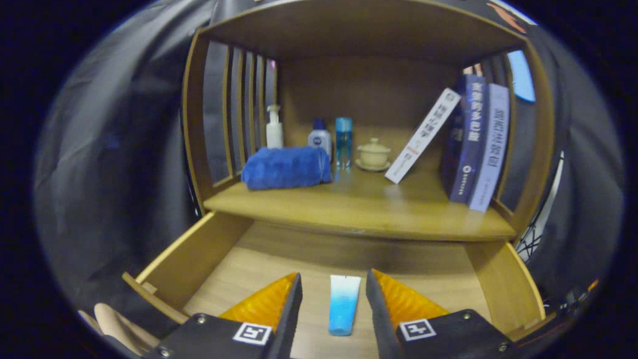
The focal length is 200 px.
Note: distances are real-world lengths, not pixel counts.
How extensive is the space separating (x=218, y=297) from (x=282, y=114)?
54.8 cm

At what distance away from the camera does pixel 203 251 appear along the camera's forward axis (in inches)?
11.01

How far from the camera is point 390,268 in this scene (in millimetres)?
294

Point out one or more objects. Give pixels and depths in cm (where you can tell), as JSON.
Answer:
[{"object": "blue-and-white tube", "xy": [343, 304]}, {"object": "wooden drawer", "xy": [194, 258], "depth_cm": 25.5}, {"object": "white pump bottle", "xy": [274, 128], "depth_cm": 49.7}, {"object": "saucer", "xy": [373, 168], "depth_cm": 45.9}, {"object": "folded blue towel", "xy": [286, 168], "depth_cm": 35.8}]

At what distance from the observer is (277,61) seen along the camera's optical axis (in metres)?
0.492

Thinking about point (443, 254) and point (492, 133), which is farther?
point (443, 254)

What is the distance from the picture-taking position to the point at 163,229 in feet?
1.807

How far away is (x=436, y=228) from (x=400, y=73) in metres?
0.457

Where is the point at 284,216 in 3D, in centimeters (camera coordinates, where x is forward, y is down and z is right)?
(27.8, 5.9, -5.0)

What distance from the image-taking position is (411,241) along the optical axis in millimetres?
355

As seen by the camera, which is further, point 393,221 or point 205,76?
point 205,76

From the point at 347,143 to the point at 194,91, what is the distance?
360 millimetres

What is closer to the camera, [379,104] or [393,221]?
[393,221]

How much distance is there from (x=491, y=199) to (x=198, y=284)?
553mm

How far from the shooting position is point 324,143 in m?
0.514

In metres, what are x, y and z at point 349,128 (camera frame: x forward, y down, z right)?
(0.461, -0.138, 0.070)

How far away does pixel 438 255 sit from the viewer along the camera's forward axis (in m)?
0.307

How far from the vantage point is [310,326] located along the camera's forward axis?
19.9 cm
